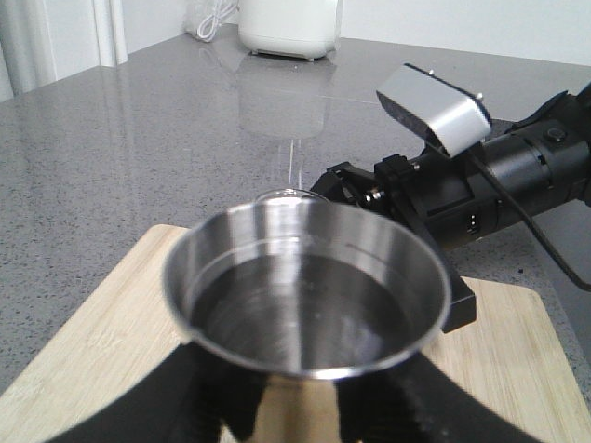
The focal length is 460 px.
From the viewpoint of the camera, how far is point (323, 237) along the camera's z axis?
0.390ft

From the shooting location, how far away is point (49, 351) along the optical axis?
0.24 meters

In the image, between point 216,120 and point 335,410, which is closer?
point 335,410

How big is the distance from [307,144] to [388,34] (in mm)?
796

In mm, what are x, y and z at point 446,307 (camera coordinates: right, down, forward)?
(29, 16, 88)

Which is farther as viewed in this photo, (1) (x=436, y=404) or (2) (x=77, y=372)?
(2) (x=77, y=372)

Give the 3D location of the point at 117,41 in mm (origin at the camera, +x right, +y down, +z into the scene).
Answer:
(-306, -311, 787)

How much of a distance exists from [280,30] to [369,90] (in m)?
0.24

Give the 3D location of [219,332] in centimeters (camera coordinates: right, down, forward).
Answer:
(-1.8, 2.6, 11.1)

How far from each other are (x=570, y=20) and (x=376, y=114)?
2.622ft

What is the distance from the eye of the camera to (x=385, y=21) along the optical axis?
1186 millimetres

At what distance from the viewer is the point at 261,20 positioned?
35.05 inches

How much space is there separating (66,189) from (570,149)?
15.47 inches

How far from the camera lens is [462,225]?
0.885 ft

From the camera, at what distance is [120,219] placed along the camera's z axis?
0.38 meters

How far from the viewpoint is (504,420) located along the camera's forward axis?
0.224 feet

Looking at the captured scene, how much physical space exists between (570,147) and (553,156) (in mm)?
13

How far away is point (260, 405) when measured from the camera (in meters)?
0.07

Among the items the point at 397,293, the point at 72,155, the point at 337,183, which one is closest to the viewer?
the point at 397,293

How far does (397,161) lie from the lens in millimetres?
283

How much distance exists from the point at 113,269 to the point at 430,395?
28.9 cm

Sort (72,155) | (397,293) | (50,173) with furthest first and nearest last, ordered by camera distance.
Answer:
(72,155) → (50,173) → (397,293)

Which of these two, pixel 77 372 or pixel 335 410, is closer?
pixel 335 410
